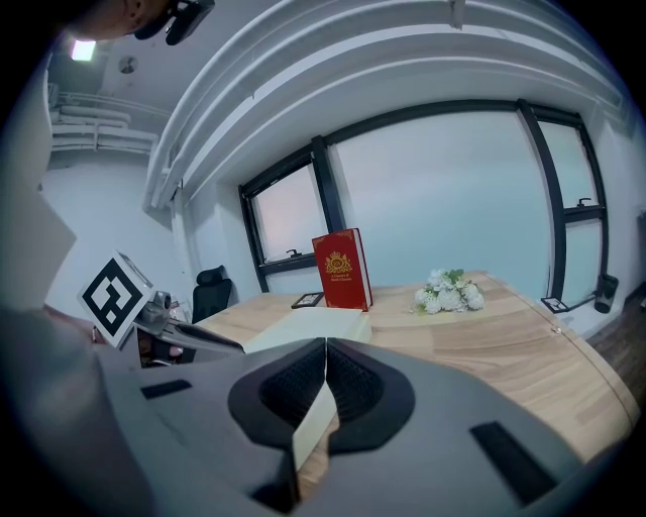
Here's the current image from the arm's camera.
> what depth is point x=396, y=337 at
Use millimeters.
311
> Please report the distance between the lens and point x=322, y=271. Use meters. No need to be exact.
0.55
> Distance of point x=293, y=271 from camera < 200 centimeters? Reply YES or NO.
YES
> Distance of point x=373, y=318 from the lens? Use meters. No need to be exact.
0.42
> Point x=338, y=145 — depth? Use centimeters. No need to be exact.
98
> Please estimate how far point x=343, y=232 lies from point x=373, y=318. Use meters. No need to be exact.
0.27
